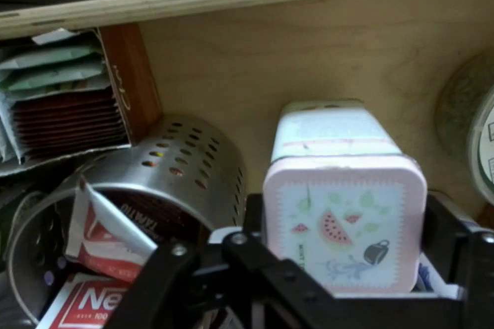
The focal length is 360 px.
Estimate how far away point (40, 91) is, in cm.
20.7
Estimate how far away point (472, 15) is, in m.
0.269
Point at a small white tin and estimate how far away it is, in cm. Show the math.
Pixel: (345, 185)
Opposite edges: (264, 198), (425, 198)
Apparent size = 425 - 264 = 161 px
Actual size ~ 6.3 cm
Depth = focal length * actual size / apparent size = 360 * 6.3 / 161 = 14.1 cm
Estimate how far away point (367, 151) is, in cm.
14.9
